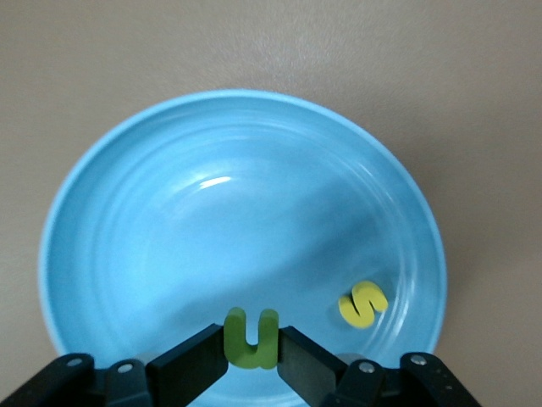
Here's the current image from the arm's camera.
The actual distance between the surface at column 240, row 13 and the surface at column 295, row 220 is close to 10.5 centimeters.
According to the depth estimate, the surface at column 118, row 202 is 16.9 centimeters from the camera.
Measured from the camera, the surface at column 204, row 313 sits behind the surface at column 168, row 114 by 3.3 centimeters.
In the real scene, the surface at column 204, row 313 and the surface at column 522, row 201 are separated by 18.2 centimeters, point to point.
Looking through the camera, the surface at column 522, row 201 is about 17.2 centimeters away.
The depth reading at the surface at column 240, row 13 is 15.7 centimeters.
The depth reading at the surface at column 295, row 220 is 17.1 centimeters.
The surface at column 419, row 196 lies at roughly 14.9 centimeters from the camera.
